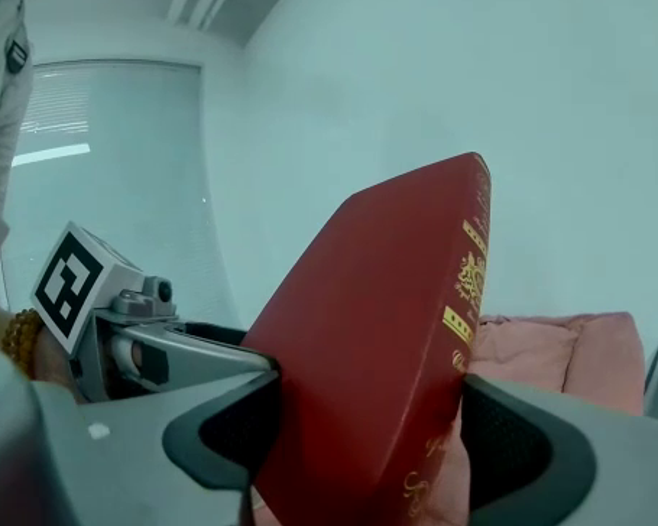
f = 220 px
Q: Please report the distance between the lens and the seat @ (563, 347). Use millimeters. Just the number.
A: 270
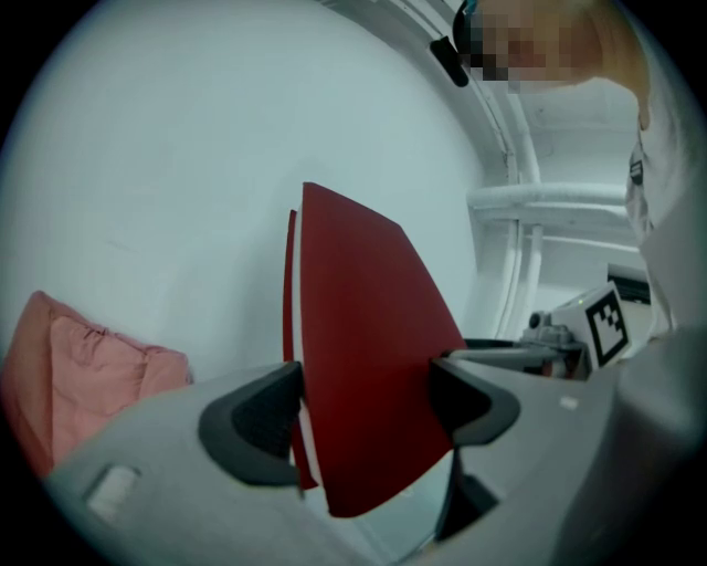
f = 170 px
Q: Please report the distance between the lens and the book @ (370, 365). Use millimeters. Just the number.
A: 93
